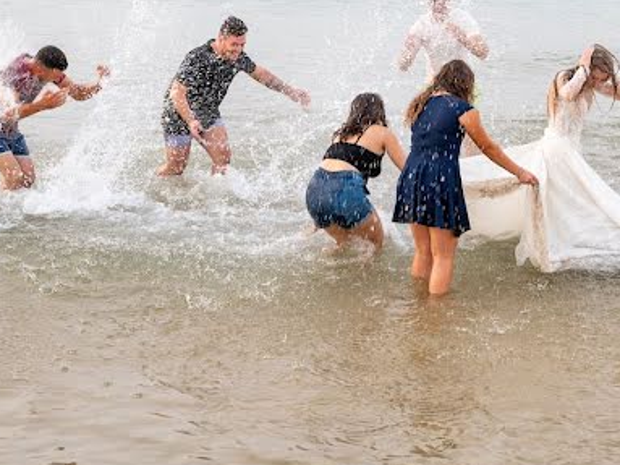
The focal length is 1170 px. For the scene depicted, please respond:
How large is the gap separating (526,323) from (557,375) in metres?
0.87

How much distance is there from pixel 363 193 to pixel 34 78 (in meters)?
3.26

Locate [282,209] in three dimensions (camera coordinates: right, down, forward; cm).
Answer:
(-24, -20, 1031)

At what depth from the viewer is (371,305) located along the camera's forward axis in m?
7.96

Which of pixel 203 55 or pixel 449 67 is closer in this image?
pixel 449 67

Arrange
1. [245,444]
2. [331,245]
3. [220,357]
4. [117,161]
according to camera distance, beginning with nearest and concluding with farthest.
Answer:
[245,444]
[220,357]
[331,245]
[117,161]

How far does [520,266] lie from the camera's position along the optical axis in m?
8.71

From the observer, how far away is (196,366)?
6977 mm

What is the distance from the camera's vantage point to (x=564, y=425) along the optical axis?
6121 millimetres

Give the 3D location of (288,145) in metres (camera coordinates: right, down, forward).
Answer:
(-0.23, -0.97, 12.95)

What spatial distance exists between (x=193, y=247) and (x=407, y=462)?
3.95 meters

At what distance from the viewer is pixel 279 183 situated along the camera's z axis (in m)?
11.2

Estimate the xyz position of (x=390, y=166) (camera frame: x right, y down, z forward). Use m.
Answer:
(0.82, -0.68, 11.84)

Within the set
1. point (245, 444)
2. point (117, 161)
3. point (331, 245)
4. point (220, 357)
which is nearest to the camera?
point (245, 444)

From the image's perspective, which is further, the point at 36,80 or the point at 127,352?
the point at 36,80

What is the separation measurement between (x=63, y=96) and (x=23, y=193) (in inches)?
41.2

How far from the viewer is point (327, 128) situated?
44.8 ft

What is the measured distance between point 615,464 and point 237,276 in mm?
3653

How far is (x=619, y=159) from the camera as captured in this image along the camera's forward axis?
1209 cm

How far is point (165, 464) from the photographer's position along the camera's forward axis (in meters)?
5.73

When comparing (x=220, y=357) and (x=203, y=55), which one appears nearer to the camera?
(x=220, y=357)

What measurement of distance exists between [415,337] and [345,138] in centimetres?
178

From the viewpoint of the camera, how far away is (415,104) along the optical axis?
25.8ft
